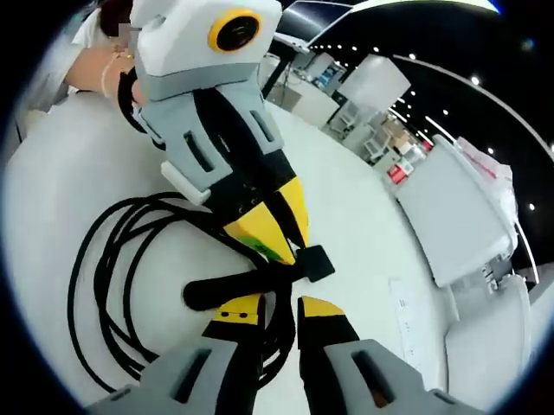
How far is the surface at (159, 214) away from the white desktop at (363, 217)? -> Looks like 29.4cm.
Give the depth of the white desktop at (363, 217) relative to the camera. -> 29.7cm from the camera.
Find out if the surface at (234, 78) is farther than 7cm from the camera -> Yes
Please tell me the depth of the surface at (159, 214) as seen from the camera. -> Maybe 11.2cm.
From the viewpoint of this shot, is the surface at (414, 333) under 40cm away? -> Yes
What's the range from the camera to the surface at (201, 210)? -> Looks like 13.6cm.
